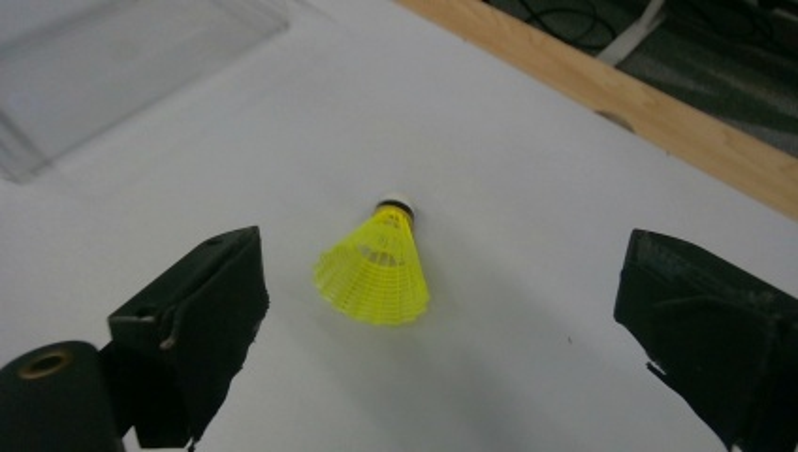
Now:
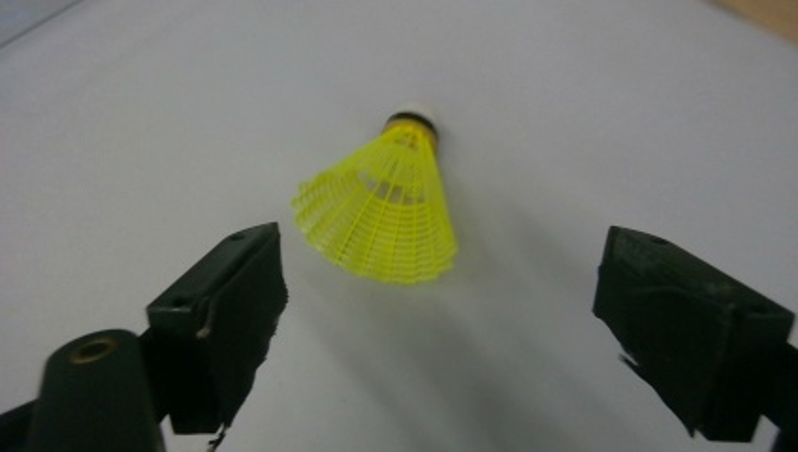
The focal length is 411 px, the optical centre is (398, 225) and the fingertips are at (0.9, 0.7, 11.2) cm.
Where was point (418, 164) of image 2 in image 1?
[399, 237]
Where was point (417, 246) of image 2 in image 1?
[400, 296]
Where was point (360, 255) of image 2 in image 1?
[358, 304]
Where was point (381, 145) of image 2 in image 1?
[372, 225]
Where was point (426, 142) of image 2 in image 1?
[405, 221]
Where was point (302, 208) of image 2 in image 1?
[318, 270]
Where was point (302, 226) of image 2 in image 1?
[317, 283]
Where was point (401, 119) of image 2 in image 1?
[387, 205]
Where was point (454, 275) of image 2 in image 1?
[429, 318]
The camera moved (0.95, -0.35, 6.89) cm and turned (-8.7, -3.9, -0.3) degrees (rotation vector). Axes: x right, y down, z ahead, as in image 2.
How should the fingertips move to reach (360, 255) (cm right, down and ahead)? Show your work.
Same point in image 1: (358, 304)
Lens distortion: small
Corrected for the turn = (358, 304) rotated by (8.7, 3.9, 0.3) degrees = (386, 240)
Parallax in x = 386 - 360 = 26 px
Pixels from centre = 386 - 398 = -12 px
Depth = (focal length · move right - pixels from centre · move ahead) / parallax = (411 · 0.95 - (-12) · 6.89) / 26 = (390.45 - (-82.68)) / 26 = 473.13 / 26 = 18.2 cm
Right of the camera = (x - centre x) · depth / focal length = (360 - 398) · 18.2 / 411 = -1.7 cm
Down from the camera = (y - centre y) · depth / focal length = (255 - 225) · 18.2 / 411 = 1.3 cm
From the fingertips = (right, down, depth) - fingertips = (-1.7, 1.3, 18.2) - (0.9, 0.7, 11.2) = (-2.6, 0.6, 7.0) cm
Between the fingers? no
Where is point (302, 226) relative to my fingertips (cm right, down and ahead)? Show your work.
Same point in image 1: (317, 283)
Lens distortion: small
Corrected for the turn = (317, 283) rotated by (8.7, 3.9, 0.3) degrees = (346, 220)
Parallax in x = 346 - 302 = 44 px
Pixels from centre = 346 - 398 = -52 px
Depth = (focal length · move right - pixels from centre · move ahead) / parallax = (411 · 0.95 - (-52) · 6.89) / 44 = (390.45 - (-358.28)) / 44 = 748.73 / 44 = 17.0 cm
Right of the camera = (x - centre x) · depth / focal length = (302 - 398) · 17.0 / 411 = -4.0 cm
Down from the camera = (y - centre y) · depth / focal length = (226 - 225) · 17.0 / 411 = 0.0 cm
From the fingertips = (right, down, depth) - fingertips = (-4.0, 0.0, 17.0) - (0.9, 0.7, 11.2) = (-4.9, -0.7, 5.8) cm
Between the fingers? no
